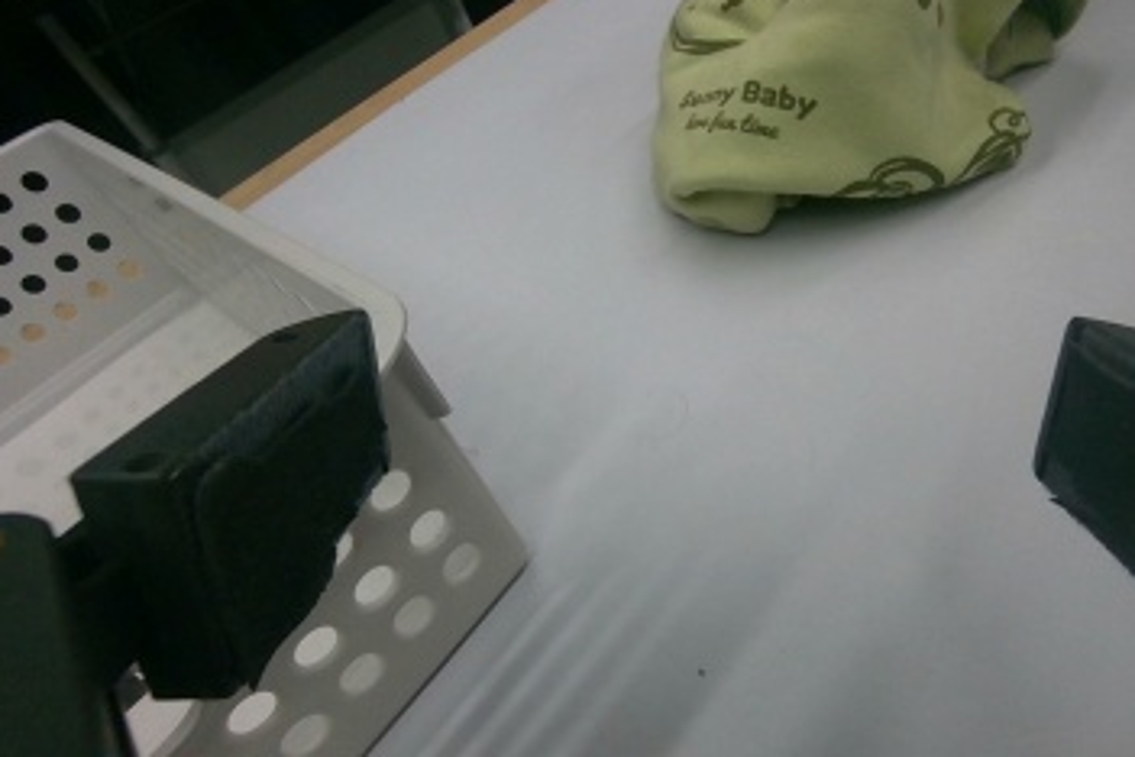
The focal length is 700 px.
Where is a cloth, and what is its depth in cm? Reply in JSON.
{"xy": [848, 92], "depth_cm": 20.2}
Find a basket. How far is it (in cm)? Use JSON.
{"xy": [444, 515], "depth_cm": 14.9}
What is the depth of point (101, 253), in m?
0.304
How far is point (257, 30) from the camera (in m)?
1.564
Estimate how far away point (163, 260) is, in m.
0.313
